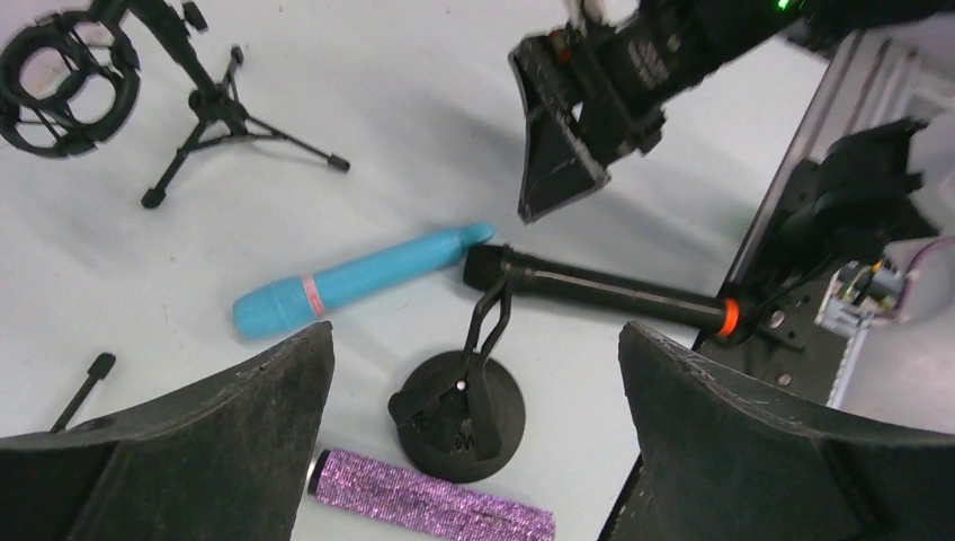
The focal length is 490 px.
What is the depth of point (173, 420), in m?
0.07
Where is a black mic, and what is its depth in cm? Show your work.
Location: (545, 278)
Edge pixels: (465, 262), (739, 315)
Size in the image = sqrt((739 - 465)^2 + (315 - 262)^2) = 279 px
Actual size ≈ 24.3 cm
Distance = focal length * actual size / size in the image = 490 * 24.3 / 279 = 42.7 cm
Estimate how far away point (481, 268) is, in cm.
41.9
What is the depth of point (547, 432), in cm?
41.6
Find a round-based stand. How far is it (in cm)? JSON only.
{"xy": [455, 467], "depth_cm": 38.9}
